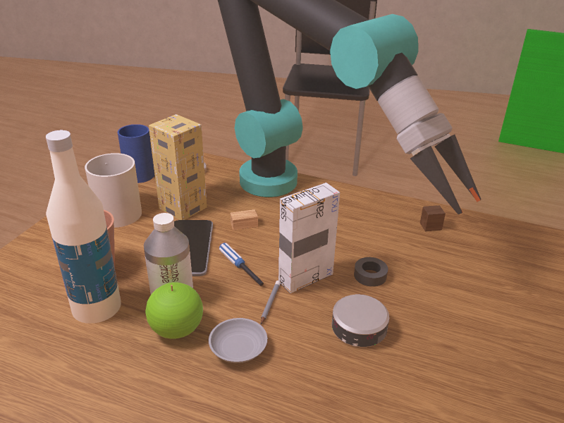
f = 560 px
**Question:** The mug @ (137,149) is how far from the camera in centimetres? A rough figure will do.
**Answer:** 117 centimeters

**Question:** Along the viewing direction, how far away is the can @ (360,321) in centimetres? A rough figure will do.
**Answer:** 82 centimeters

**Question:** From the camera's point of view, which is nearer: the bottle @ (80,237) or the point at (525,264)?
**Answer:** the bottle @ (80,237)

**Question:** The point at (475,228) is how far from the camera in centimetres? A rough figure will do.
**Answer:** 109 centimeters

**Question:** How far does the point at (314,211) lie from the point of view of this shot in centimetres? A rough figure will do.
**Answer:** 86 centimeters

